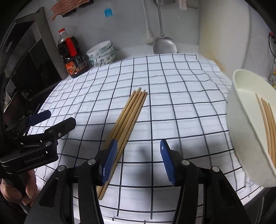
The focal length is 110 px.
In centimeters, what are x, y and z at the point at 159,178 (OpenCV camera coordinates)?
(3.1, 8.8, 13.5)

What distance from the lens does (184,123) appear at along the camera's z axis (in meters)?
0.185

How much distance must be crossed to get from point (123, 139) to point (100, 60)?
0.341 m

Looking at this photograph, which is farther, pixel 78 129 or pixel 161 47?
pixel 161 47

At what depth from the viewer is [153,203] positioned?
0.365 ft

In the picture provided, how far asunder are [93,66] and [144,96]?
0.380m

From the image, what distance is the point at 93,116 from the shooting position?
236 millimetres

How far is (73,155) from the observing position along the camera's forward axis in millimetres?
176

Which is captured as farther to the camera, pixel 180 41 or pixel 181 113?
pixel 180 41

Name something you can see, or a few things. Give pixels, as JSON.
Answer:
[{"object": "dark appliance", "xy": [25, 56]}]

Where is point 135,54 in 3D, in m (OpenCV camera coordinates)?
(-0.014, -0.300, 0.444)

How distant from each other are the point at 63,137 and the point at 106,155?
0.198 m

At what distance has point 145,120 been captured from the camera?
205mm

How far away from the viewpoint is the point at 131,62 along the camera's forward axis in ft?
1.139

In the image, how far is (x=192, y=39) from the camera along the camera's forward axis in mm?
358

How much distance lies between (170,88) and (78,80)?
0.353 meters

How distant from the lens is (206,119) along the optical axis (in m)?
0.180

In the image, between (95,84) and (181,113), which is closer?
(181,113)
